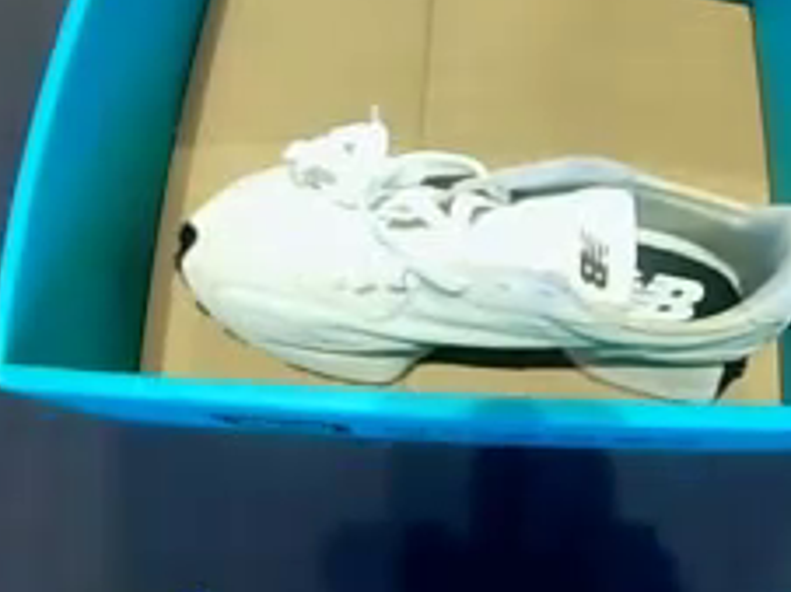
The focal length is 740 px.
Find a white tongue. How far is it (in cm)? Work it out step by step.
Position in the image: (575, 232)
Opposite edges: (488, 214), (634, 251)
Apparent size = √((634 - 488)² + (251 - 214)²) = 151 px
True size ≈ 6.1 cm
Depth = focal length · true size / apparent size = 740 · 6.1 / 151 = 29.9 cm
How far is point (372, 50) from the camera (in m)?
0.407
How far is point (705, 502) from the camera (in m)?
0.385
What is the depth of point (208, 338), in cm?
37.0
